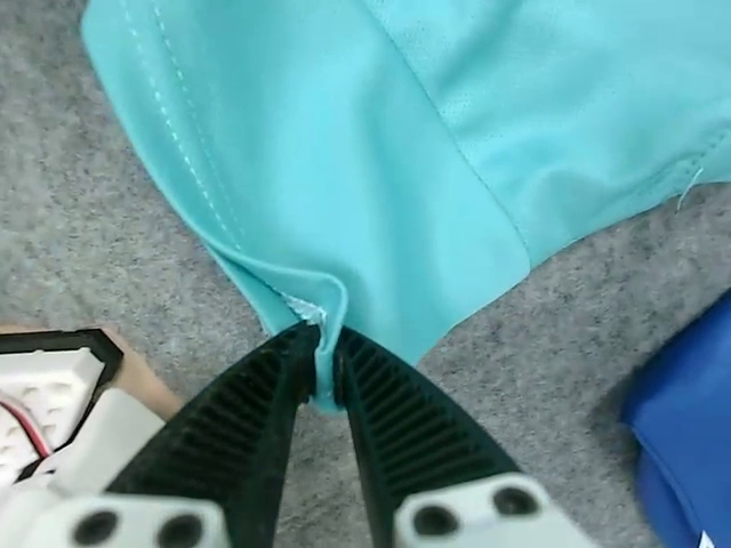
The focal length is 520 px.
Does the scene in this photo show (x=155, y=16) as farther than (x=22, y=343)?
No

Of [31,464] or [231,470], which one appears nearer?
[231,470]

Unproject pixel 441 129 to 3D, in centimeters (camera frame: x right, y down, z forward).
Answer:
(2.6, -4.3, 16.1)

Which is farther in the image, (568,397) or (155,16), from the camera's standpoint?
(568,397)

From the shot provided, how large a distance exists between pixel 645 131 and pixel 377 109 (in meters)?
0.08

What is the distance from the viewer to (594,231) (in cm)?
17.9

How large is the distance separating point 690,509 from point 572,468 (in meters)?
0.05

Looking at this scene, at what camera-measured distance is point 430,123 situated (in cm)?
16.0

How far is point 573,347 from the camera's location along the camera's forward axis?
0.20 meters

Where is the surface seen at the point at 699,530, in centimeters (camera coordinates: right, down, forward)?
(14.2, 11.0, 21.5)

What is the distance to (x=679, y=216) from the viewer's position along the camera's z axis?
0.602ft

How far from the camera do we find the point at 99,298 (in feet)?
0.59

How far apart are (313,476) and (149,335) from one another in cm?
8.9

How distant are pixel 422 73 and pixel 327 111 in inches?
1.18

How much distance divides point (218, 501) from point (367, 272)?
10.0 centimetres

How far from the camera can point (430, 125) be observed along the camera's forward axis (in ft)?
0.53

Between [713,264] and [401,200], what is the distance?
4.78 inches

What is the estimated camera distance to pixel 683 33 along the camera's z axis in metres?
0.16

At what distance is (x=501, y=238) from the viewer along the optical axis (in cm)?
17.3

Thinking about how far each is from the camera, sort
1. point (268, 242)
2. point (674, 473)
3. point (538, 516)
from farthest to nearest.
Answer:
point (674, 473) > point (268, 242) > point (538, 516)

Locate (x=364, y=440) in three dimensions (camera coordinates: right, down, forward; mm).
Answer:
(1, 32, 96)

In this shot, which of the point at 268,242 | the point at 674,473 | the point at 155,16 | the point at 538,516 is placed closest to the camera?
the point at 538,516

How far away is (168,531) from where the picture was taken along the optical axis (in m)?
0.07
